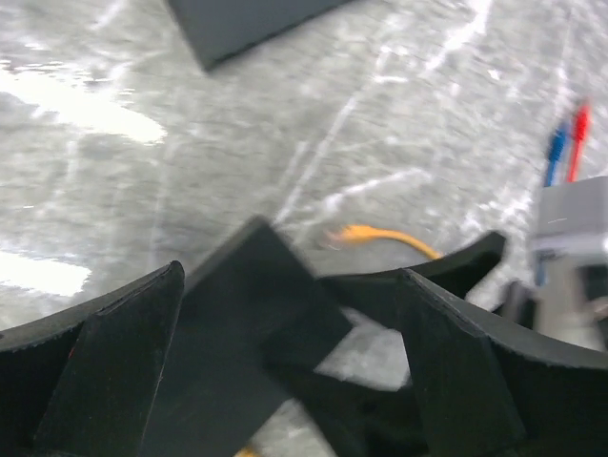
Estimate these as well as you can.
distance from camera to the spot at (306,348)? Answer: 24.2 cm
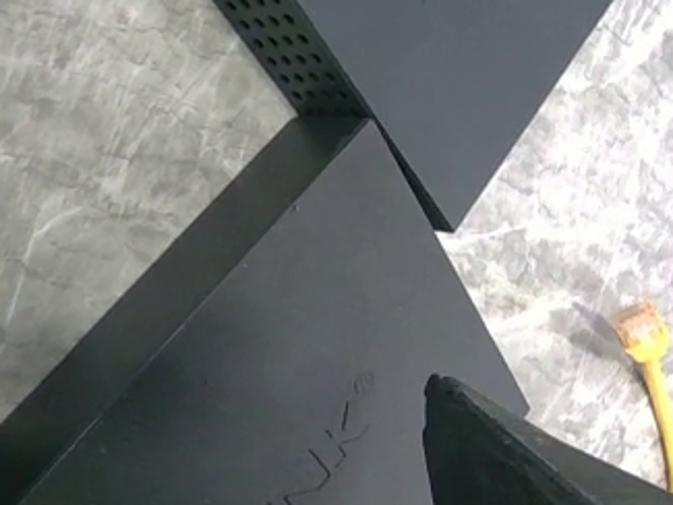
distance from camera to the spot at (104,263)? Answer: 16.0 cm
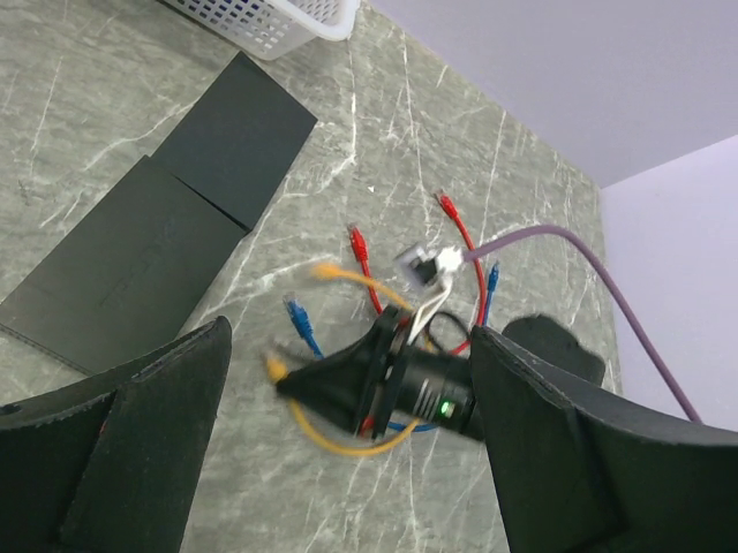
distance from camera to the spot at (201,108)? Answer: 39.5 cm
